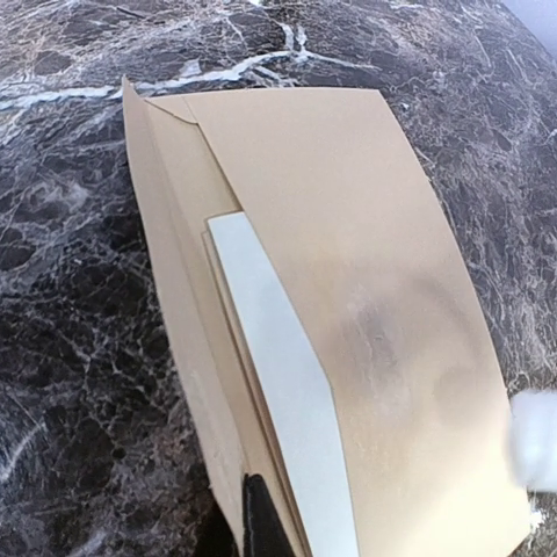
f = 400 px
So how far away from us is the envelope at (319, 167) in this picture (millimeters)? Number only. 143
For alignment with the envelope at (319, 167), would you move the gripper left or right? right
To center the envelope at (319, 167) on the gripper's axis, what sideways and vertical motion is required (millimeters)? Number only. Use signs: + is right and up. 29, 67
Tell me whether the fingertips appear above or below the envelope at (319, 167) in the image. below
